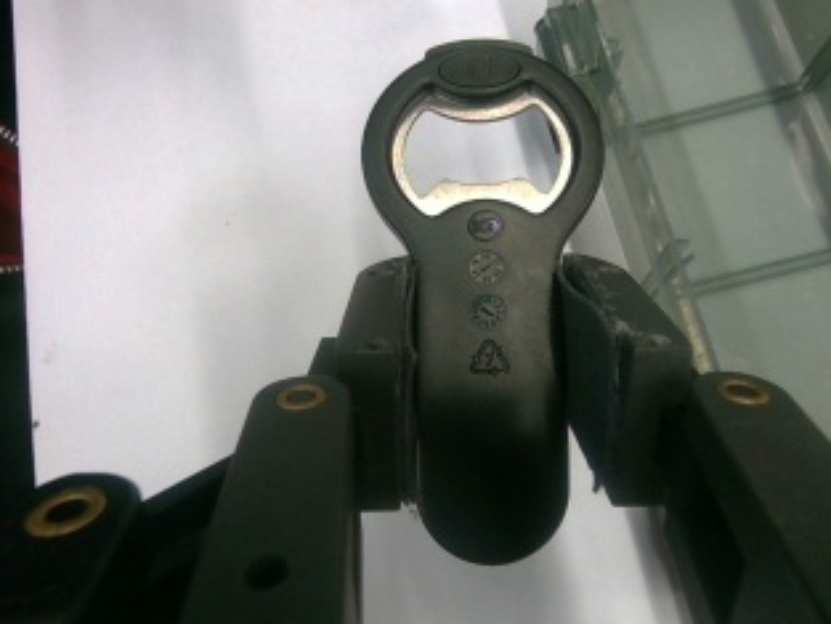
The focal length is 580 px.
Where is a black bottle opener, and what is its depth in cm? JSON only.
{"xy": [489, 431], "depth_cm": 8.4}
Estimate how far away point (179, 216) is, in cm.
18.0
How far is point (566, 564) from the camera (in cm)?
14.2
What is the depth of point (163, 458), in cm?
16.2
